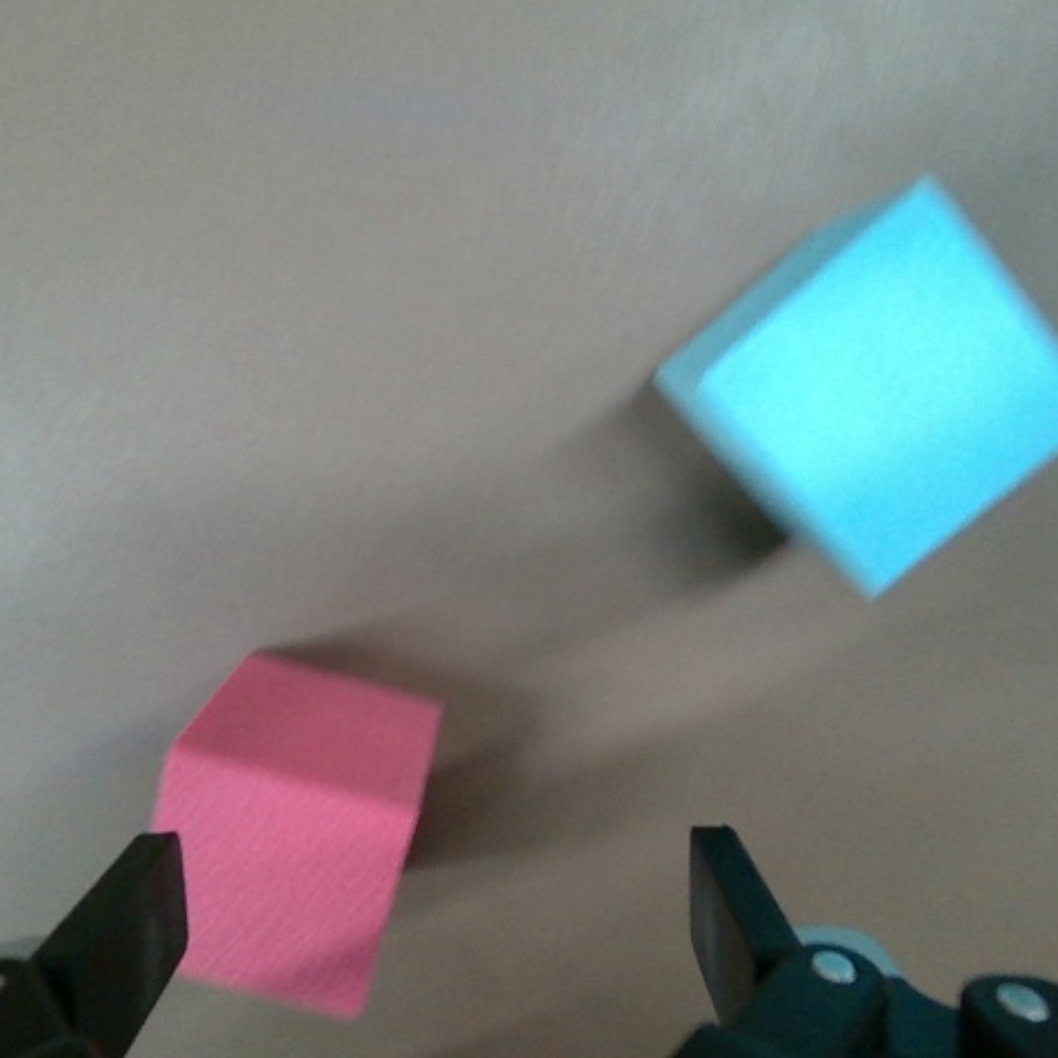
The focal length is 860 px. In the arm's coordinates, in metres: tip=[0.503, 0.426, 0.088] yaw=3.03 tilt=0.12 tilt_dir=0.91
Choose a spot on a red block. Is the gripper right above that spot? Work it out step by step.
Red block: at (301, 859)
Spot straight below the gripper: (475, 667)
Offset right in the image ~ -0.037 m
Offset up in the image ~ -0.026 m
Image right, in the arm's axes = (cos(yaw), sin(yaw)) = (cos(3.03), sin(3.03)) = (-0.994, 0.111)
Image up, in the arm's axes = (-sin(yaw), cos(yaw)) = (-0.111, -0.994)
Move = offset right * image right + offset up * image up = -0.037 * (-0.994, 0.111) + (-0.026) * (-0.111, -0.994) = (0.040, 0.022) m
Goal = tip + move = (0.503, 0.426) + (0.040, 0.022) = (0.543, 0.448) m
Distance to move = sqrt(0.040**2 + 0.022**2) = 0.046 m
Lined up (within 0.02 m)? 0.046 >= 0.02, so no
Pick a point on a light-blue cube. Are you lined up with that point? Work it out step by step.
Light-blue cube: at (881, 381)
Spot straight below the gripper: (475, 667)
Offset right in the image ~ 0.087 m
Offset up in the image ~ 0.085 m
Image right, in the arm's axes = (cos(yaw), sin(yaw)) = (cos(3.03), sin(3.03)) = (-0.994, 0.111)
Image up, in the arm's axes = (-sin(yaw), cos(yaw)) = (-0.111, -0.994)
Move = offset right * image right + offset up * image up = 0.087 * (-0.994, 0.111) + 0.085 * (-0.111, -0.994) = (-0.096, -0.075) m
Goal = tip + move = (0.503, 0.426) + (-0.096, -0.075) = (0.407, 0.351) m
Distance to move = sqrt((-0.096)**2 + (-0.075)**2) = 0.122 m
Lined up (within 0.02 m)? 0.122 >= 0.02, so no
